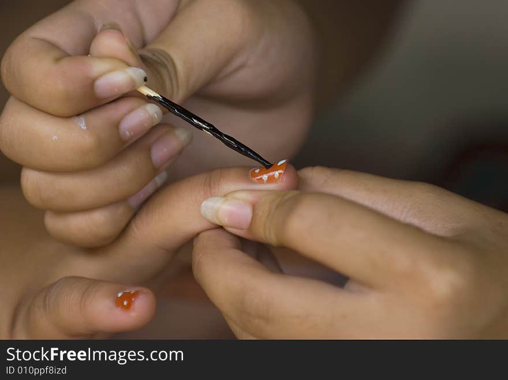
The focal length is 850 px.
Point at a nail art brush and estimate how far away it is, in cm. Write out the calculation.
Pixel: (202, 125)
Edge pixels: (138, 88), (271, 165)
Apparent size = √((271 - 138)² + (165 - 88)²) = 154 px
Real size ≈ 4.2 cm
Depth = focal length · real size / apparent size = 850 · 4.2 / 154 = 23.2 cm
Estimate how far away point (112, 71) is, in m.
0.22
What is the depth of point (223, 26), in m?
0.26
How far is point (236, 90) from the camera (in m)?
0.30
